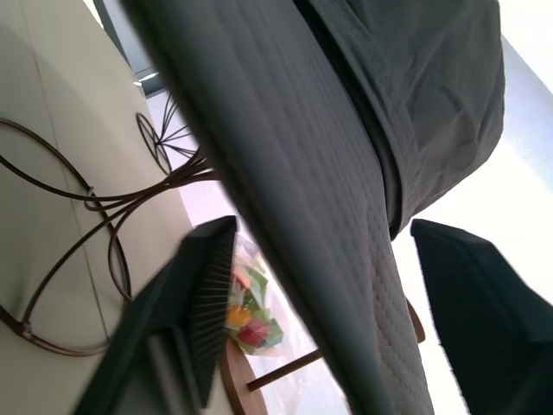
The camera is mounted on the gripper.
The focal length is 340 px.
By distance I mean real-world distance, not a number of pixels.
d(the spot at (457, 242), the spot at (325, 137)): 4.3 centimeters
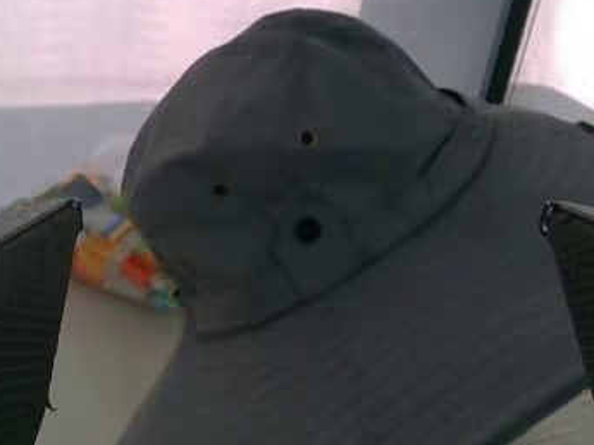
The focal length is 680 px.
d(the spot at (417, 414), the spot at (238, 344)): 6.9 centimeters
